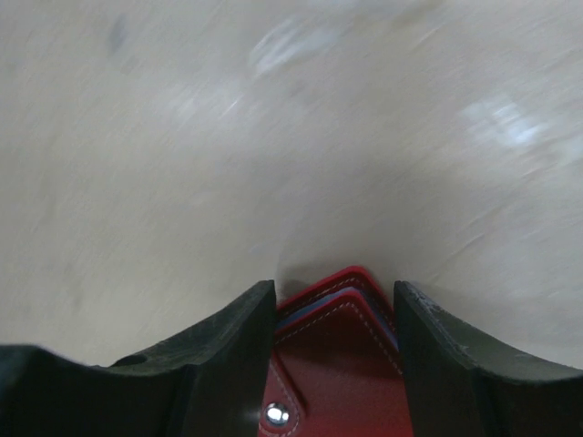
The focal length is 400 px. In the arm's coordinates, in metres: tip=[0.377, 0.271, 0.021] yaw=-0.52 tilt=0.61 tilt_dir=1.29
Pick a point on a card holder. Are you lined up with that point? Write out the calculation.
Card holder: pixel (337, 365)
Going straight down, the gripper lands at: (333, 293)
Gap right in the picture ≈ 0.003 m
Gap up in the picture ≈ -0.024 m
Picture right, in the arm's axes = (cos(yaw), sin(yaw)) = (cos(-0.52), sin(-0.52)) = (0.868, -0.497)
Picture up, in the arm's axes = (-sin(yaw), cos(yaw)) = (0.497, 0.868)
Move = gap right × picture right + gap up × picture up = 0.003 × (0.868, -0.497) + (-0.024) × (0.497, 0.868) = (-0.009, -0.022) m
Goal = tip + move = (0.377, 0.271) + (-0.009, -0.022) = (0.368, 0.249) m
Distance to move = √((-0.009)² + (-0.022)²) = 0.024 m
Lined up (within 0.02 m)? 0.024 ≥ 0.02, so no
